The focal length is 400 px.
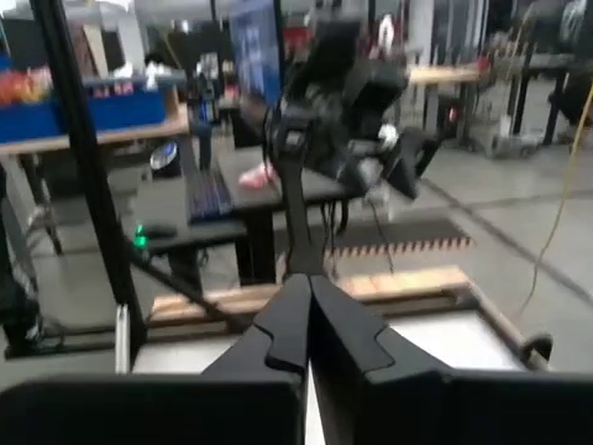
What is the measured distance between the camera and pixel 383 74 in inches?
17.60

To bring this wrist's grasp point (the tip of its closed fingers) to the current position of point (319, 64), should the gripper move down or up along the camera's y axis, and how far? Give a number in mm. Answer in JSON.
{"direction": "up", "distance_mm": 206}

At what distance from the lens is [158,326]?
0.980 metres

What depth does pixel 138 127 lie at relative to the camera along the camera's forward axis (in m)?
3.218

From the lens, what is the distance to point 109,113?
3.101 meters

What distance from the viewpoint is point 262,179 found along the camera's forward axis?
1.539 meters

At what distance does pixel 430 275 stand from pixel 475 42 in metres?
5.859

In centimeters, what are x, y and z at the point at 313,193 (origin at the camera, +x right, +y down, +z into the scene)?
(5.7, -10.4, 147.3)

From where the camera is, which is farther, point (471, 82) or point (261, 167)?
point (471, 82)

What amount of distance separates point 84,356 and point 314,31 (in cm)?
90.6

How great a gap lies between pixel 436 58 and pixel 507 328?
5.985m

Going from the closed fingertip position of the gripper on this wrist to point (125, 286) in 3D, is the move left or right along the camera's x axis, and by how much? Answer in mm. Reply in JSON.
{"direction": "left", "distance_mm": 374}

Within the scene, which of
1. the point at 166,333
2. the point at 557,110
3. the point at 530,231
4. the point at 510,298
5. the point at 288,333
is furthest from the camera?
the point at 557,110

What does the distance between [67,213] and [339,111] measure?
4.566 metres

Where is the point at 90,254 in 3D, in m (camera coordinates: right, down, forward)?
(-1.991, 0.305, 3.766)

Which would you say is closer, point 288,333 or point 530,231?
point 288,333

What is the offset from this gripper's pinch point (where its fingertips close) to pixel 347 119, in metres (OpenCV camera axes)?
(0.053, -0.134, 0.345)

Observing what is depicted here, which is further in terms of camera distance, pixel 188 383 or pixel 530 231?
pixel 530 231

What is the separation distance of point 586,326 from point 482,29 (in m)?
4.669

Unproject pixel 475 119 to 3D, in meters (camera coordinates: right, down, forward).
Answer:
(2.636, -1.532, 6.180)

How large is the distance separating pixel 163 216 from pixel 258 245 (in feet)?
1.423

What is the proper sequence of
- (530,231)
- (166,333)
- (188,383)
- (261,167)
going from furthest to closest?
1. (530,231)
2. (261,167)
3. (166,333)
4. (188,383)

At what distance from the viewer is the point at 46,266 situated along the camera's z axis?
3570 mm

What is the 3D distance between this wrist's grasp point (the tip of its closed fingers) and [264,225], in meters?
1.264

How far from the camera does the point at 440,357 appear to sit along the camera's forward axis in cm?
85.4

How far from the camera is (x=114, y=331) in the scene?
3.014 feet

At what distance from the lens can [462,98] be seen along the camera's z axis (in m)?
6.090
